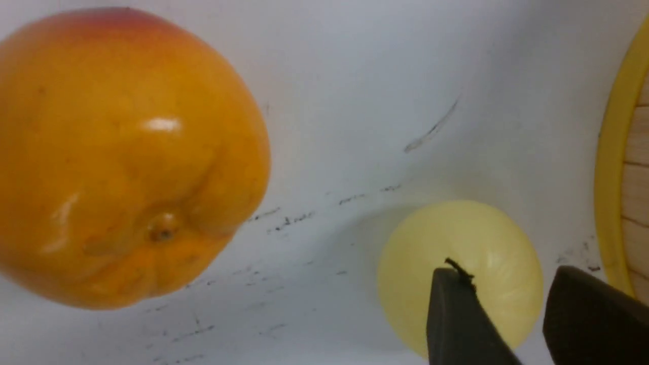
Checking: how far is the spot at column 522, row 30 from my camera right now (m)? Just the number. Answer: 0.160
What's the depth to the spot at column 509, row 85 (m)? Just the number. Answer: 0.163
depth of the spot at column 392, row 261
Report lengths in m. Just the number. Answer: 0.151
